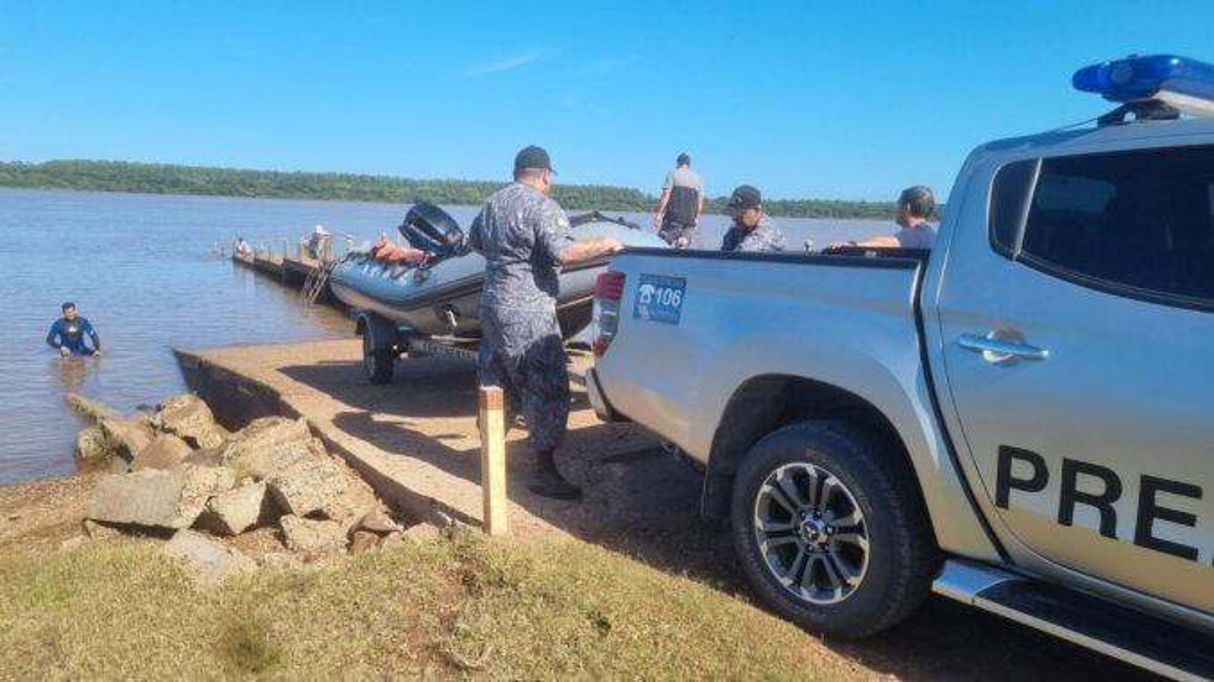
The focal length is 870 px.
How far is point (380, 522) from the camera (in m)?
5.16
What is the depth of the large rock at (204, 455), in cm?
703.5
